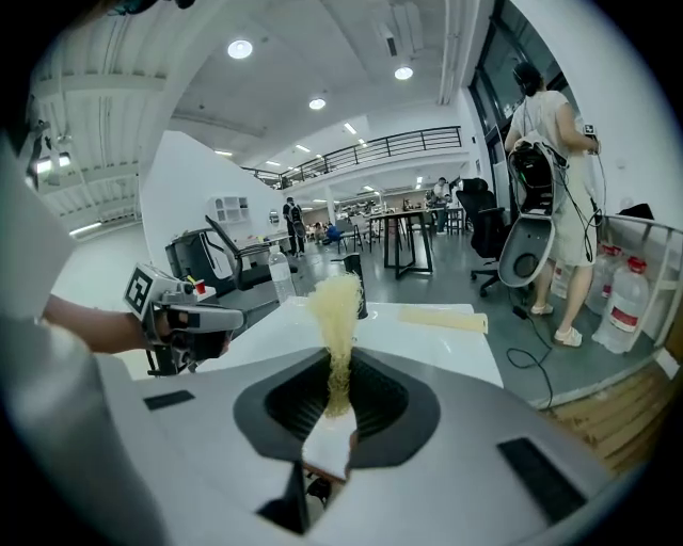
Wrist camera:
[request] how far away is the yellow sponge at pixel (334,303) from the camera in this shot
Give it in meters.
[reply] 0.10 m
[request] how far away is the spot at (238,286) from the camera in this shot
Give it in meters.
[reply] 1.07 m
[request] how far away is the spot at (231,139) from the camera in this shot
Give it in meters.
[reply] 3.95 m
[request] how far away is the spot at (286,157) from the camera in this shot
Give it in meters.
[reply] 5.63 m
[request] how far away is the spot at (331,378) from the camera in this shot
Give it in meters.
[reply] 0.09 m
